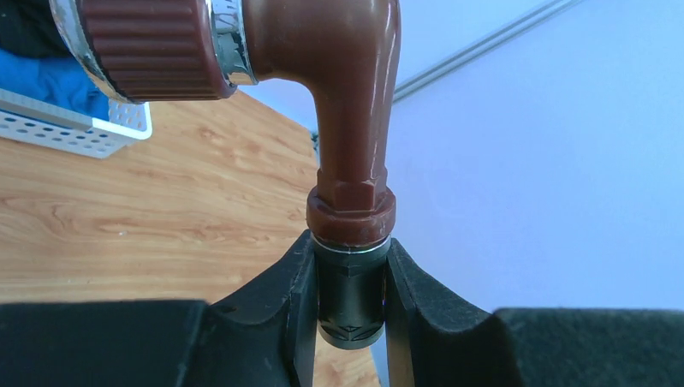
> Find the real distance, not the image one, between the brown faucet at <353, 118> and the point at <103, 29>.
The direct distance between the brown faucet at <353, 118> and the point at <103, 29> works out to 56 millimeters.
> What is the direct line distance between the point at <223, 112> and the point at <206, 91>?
The point at <206, 91> lies at a distance from the point at <223, 112> of about 668 millimeters.
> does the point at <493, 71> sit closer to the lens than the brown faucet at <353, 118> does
No.
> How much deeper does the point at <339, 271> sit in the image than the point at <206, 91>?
How much farther the point at <339, 271> is than the point at <206, 91> from the camera: 26 millimeters.
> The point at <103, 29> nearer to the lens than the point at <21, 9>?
Yes.
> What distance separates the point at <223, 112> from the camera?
Relative to the camera, the point at <223, 112> sits at a depth of 714 millimeters.
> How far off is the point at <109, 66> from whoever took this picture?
From the look of it, the point at <109, 66> is 80 millimeters from the camera.
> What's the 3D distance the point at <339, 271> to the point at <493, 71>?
From the point at <339, 271> to the point at <493, 71> it is 890 millimeters.
